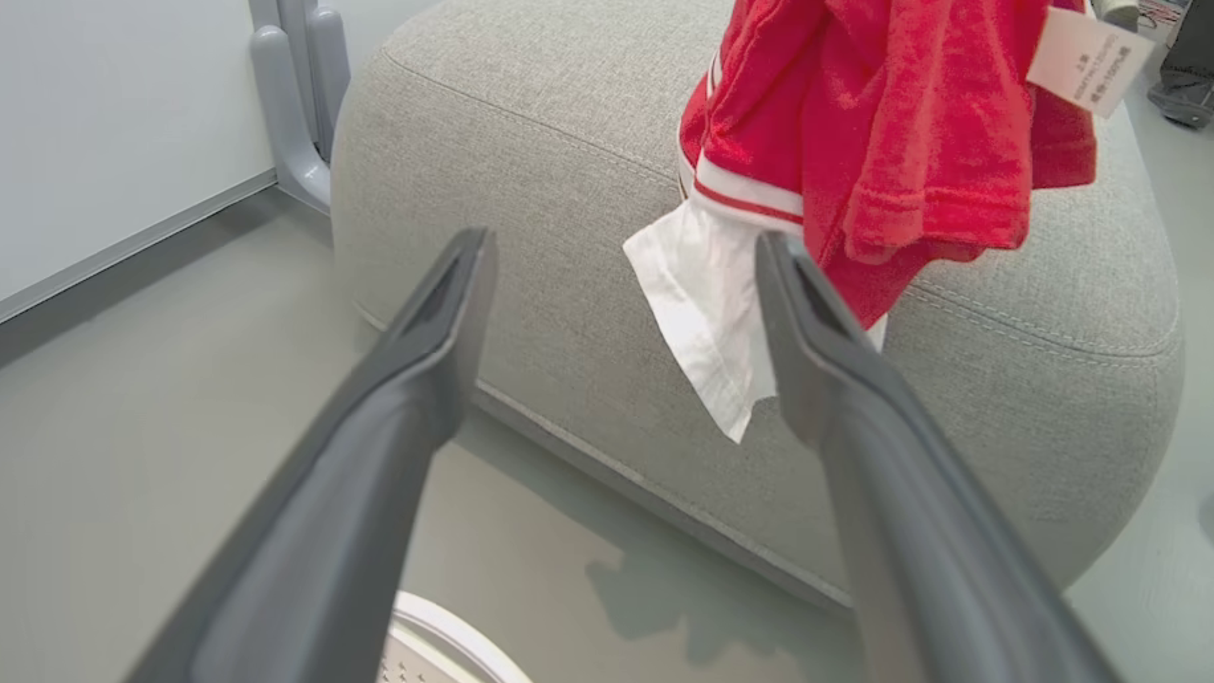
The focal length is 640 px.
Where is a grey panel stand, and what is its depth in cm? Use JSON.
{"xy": [288, 92], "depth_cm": 69.8}
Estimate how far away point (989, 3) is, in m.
0.203
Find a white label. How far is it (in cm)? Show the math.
Pixel: (1090, 64)
Edges: (1041, 33), (1132, 80)
Span in the image = √((1132 − 1041)² + (80 − 33)²) = 102 px
True span ≈ 3.1 cm
Distance = focal length × true span ÷ span in the image = 640 × 3.1 ÷ 102 = 19.5 cm
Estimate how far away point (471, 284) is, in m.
0.094
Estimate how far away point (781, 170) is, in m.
0.244
